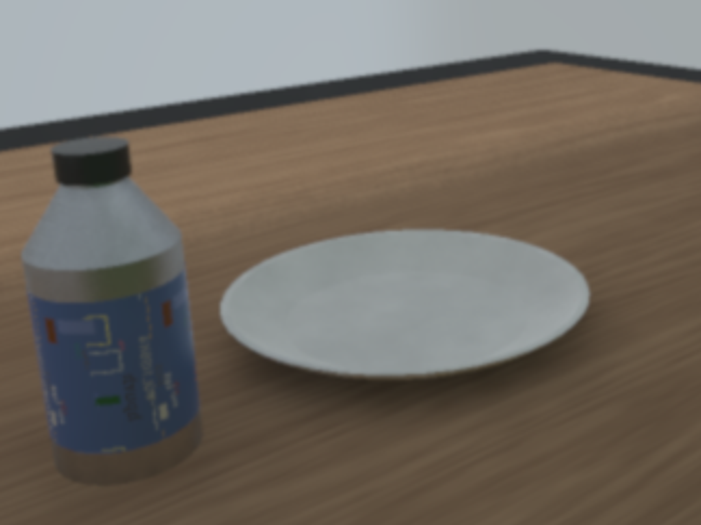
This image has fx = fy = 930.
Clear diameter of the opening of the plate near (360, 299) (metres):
0.20
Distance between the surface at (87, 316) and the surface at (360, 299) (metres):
0.22
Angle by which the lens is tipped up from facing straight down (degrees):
69
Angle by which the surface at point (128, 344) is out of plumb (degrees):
0
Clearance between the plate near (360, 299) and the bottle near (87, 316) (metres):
0.04
